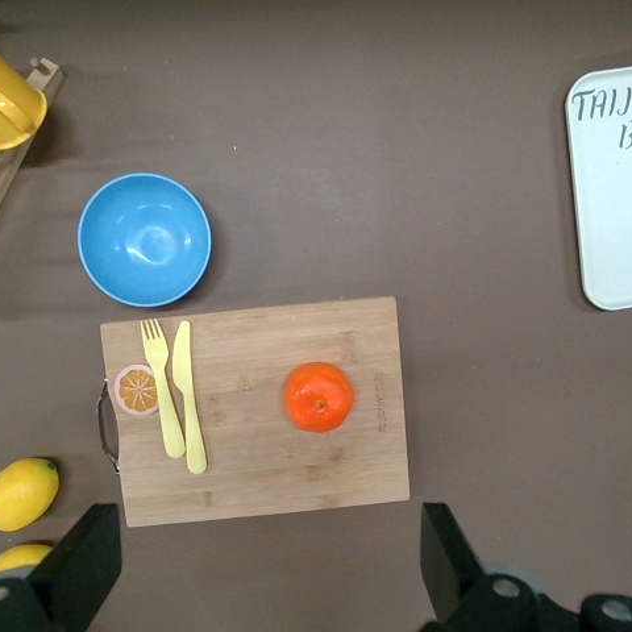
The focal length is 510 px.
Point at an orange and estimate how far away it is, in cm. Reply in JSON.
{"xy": [319, 395], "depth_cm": 51.7}
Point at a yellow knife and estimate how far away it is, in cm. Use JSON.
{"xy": [182, 356], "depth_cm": 56.4}
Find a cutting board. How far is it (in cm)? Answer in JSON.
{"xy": [269, 466], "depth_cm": 58.2}
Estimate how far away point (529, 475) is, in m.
0.604
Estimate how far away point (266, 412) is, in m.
0.576
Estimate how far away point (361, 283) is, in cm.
57.9
